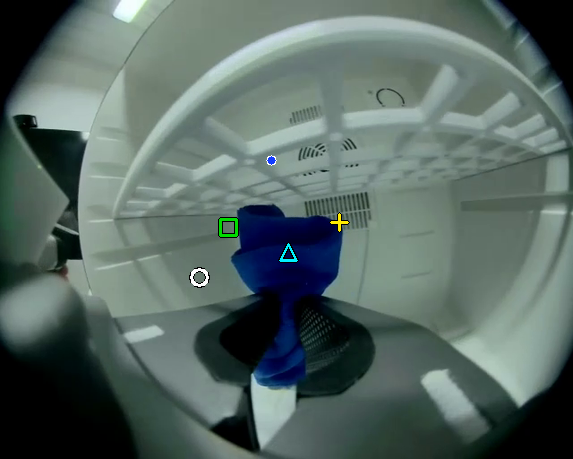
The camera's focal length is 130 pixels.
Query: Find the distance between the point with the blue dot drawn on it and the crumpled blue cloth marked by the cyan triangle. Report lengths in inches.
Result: 6.2 in
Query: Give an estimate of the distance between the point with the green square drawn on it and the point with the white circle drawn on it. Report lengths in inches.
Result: 3.8 in
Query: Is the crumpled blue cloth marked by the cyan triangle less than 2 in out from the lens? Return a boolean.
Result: false
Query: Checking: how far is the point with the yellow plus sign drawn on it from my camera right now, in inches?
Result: 7.2 in
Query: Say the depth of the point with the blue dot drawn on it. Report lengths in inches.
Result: 7.6 in
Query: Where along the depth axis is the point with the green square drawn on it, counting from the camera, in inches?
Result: 8.8 in
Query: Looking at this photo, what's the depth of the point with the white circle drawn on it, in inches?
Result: 6.1 in
